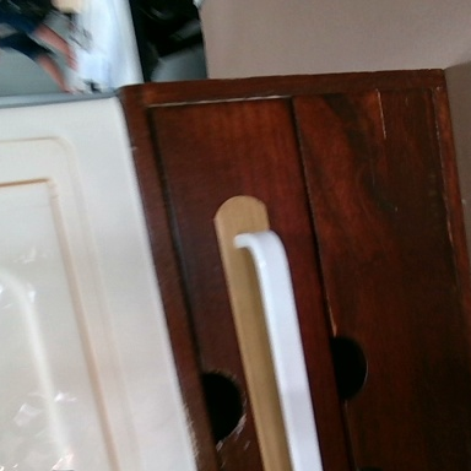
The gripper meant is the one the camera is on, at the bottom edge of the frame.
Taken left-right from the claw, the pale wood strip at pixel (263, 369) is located 0.8 inches right.
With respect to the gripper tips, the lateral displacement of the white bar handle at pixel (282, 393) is 1.2 inches right.
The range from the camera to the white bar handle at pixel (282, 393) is 9.6 inches.
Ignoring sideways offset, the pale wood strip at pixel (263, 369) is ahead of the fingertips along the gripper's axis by 4.0 inches.
